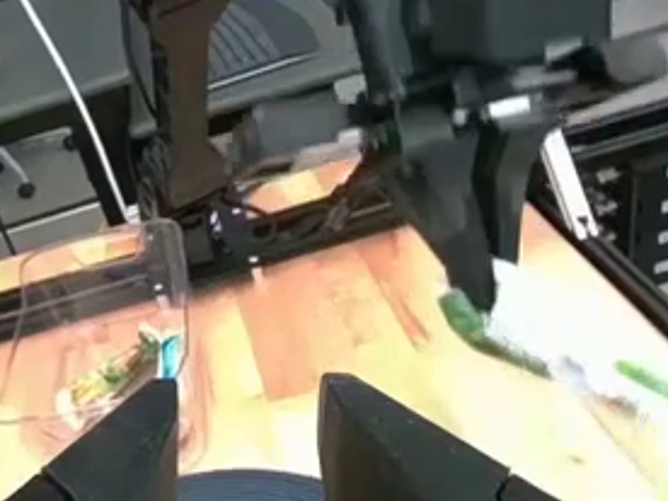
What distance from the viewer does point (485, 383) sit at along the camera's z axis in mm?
688

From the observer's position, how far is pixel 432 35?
0.323 meters

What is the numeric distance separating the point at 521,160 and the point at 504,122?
1.8cm

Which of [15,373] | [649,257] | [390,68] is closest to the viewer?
[390,68]

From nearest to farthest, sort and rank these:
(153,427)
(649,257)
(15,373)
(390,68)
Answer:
(153,427) → (390,68) → (15,373) → (649,257)

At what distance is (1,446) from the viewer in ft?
2.284

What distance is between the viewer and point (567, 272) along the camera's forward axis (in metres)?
0.798

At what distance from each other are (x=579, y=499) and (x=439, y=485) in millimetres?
555

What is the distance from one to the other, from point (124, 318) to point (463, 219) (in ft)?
1.921

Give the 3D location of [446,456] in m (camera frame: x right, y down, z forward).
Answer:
(0.011, 0.021, 0.082)

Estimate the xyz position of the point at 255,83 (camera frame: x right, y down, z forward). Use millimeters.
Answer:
(-116, -239, 1130)

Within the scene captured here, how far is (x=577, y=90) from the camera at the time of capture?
0.355 metres

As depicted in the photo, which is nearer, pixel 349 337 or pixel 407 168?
pixel 407 168

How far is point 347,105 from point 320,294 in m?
0.507

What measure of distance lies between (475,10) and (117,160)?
85.6 centimetres

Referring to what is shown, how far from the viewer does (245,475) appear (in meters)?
0.634

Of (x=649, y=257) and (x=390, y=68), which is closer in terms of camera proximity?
(x=390, y=68)

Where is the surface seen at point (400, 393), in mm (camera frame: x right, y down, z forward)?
(53, 123, 691)

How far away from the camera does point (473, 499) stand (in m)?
0.073

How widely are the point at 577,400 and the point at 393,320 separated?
182 mm

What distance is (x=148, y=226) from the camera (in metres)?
0.803

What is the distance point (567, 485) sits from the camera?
595mm

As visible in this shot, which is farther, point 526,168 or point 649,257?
point 649,257
